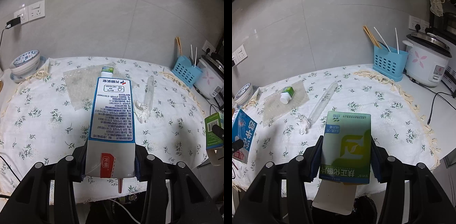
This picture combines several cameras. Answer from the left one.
Range to pixel <50, 102>? Measure in m. Format: JSON
Answer:
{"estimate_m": 0.283}
Compute the depth of the blue-and-white milk carton at <111, 112> in camera coordinates. Measure in m. Format: JSON
Answer:
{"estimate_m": 0.100}
is the camera less than 0.48m away from the floral tablecloth at <41, 106>
Format: JSON
Answer:
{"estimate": true}
Guess how far pixel <113, 109> is from the lens. Measure in m. Format: JSON
Answer:
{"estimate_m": 0.102}
Quick one: depth of pixel <135, 151>? Measure in m. Format: JSON
Answer:
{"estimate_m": 0.086}
